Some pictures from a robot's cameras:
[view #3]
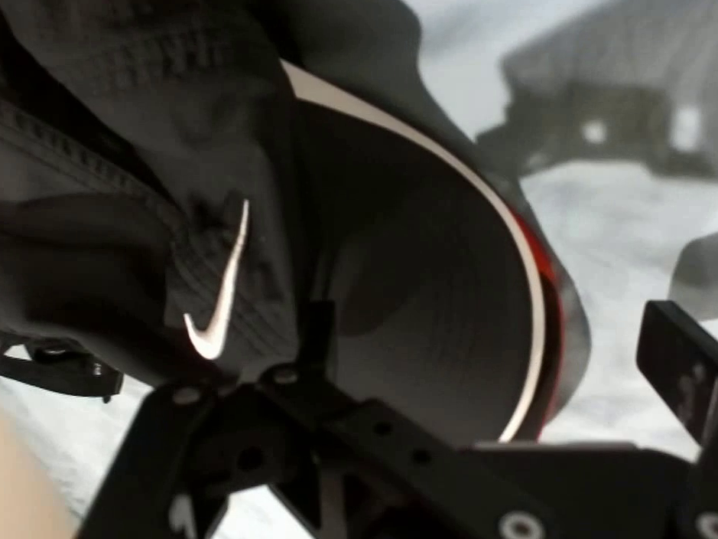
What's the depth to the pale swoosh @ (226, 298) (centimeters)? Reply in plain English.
The depth of the pale swoosh @ (226, 298) is 19.1 centimeters.
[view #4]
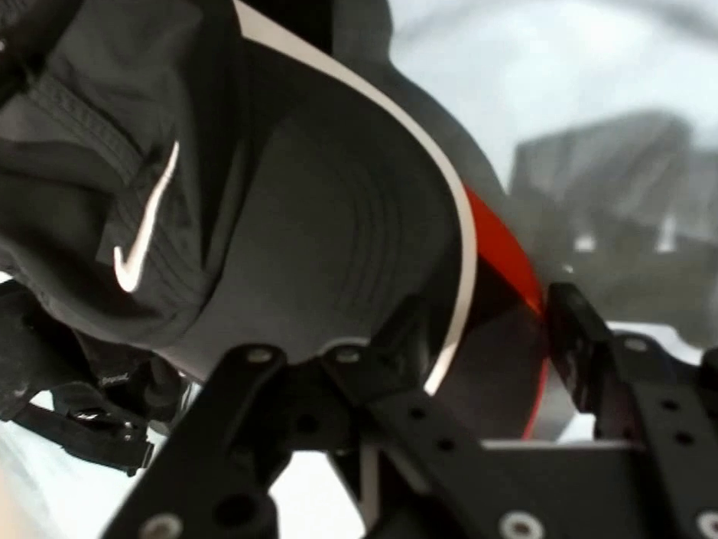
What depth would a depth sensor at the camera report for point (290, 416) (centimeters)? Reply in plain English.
The depth of point (290, 416) is 10.9 centimeters.
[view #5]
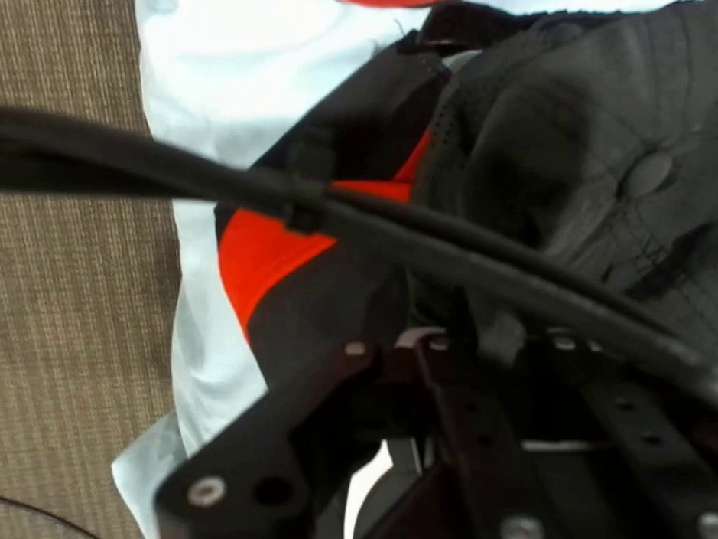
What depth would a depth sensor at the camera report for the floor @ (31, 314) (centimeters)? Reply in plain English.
From the lens, the floor @ (31, 314) is about 120.2 centimeters away.
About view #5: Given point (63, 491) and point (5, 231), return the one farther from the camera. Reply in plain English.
Comparing point (5, 231) and point (63, 491), the more distant object is point (63, 491).
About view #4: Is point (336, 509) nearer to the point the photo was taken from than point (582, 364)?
no
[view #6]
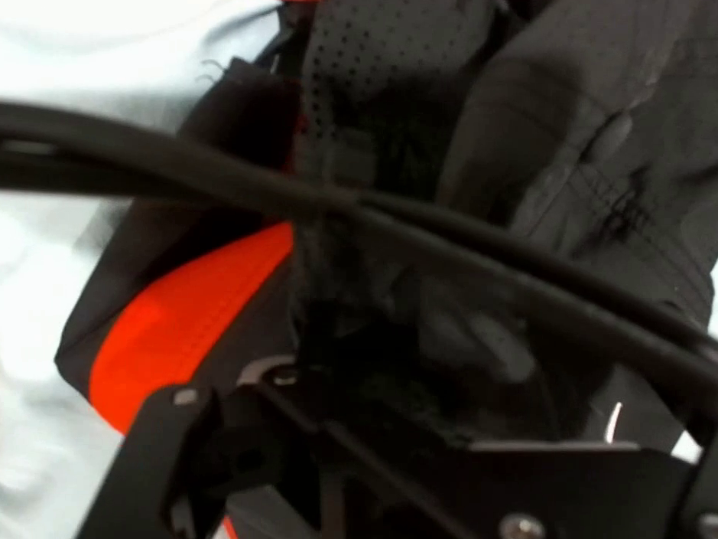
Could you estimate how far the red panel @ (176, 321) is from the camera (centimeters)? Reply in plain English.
The scene depth at the red panel @ (176, 321) is 15.3 centimeters.
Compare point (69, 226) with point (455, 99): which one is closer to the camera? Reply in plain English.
Measured from the camera, the closer of point (69, 226) and point (455, 99) is point (455, 99).
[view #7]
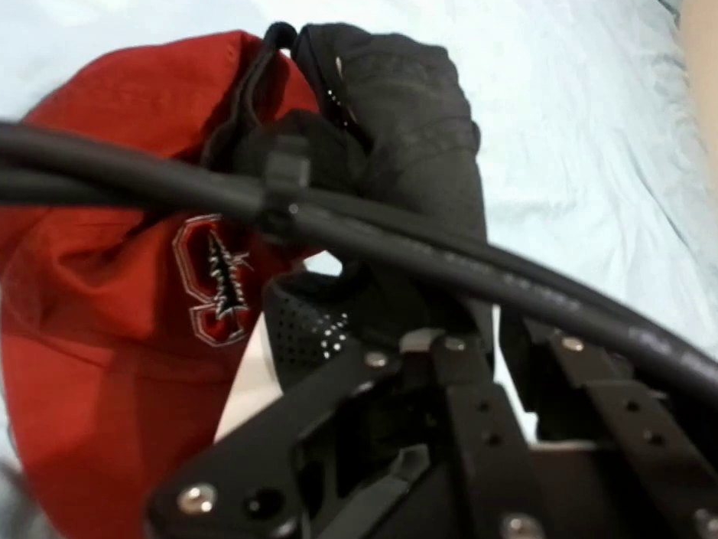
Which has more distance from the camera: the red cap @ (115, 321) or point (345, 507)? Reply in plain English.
Between point (345, 507) and the red cap @ (115, 321), the object deeper in the scene is the red cap @ (115, 321).
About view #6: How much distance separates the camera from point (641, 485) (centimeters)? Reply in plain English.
The scene depth at point (641, 485) is 8.6 centimeters.
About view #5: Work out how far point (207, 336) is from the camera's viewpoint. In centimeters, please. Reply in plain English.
The z-distance from the camera to point (207, 336) is 32.9 centimeters.
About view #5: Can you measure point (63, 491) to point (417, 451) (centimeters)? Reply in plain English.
The Euclidean distance from point (63, 491) to point (417, 451) measures 150.5 centimeters.
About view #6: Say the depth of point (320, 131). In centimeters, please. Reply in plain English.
The scene depth at point (320, 131) is 15.8 centimeters.
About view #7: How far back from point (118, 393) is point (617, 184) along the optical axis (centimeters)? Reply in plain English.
The distance from the camera to point (617, 184) exceeds that to point (118, 393) by 57.6 centimeters.
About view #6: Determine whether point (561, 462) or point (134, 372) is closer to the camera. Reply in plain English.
In the depth comparison of point (561, 462) and point (134, 372), the closer one is point (561, 462).
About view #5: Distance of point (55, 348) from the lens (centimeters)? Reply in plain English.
Point (55, 348) lies at roughly 123.5 centimeters from the camera.
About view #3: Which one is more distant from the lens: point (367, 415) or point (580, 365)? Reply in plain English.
Between point (580, 365) and point (367, 415), the one that lies farther from the camera is point (580, 365).
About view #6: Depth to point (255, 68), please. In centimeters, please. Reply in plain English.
The z-distance from the camera to point (255, 68) is 17.4 centimeters.
